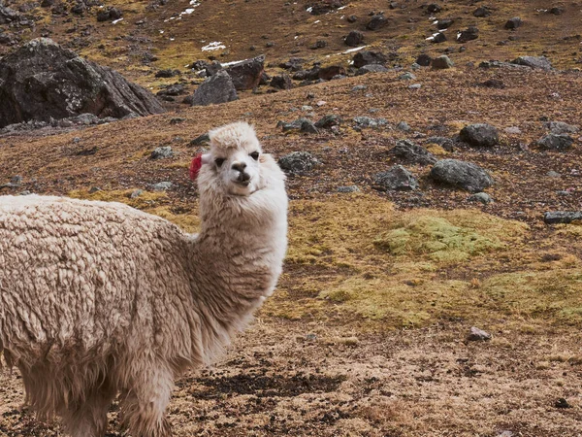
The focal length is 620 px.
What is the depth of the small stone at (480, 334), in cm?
958.6
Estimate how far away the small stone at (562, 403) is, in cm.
702.7
